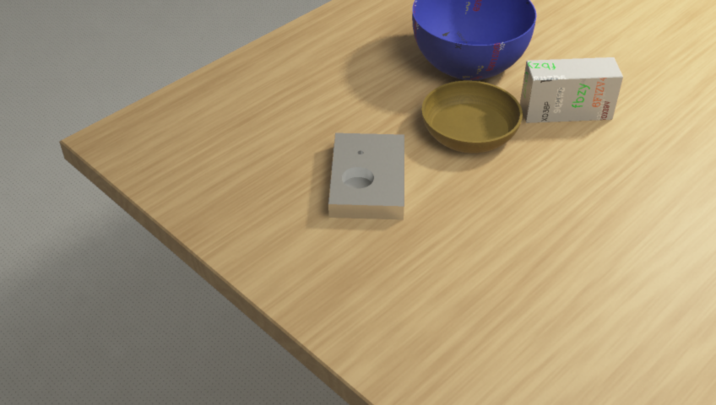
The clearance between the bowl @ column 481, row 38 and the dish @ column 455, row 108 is 12 mm.
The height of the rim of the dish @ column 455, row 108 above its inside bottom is 24 mm.
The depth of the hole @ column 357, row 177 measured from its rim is 14 mm.
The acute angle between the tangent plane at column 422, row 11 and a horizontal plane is 80 degrees.
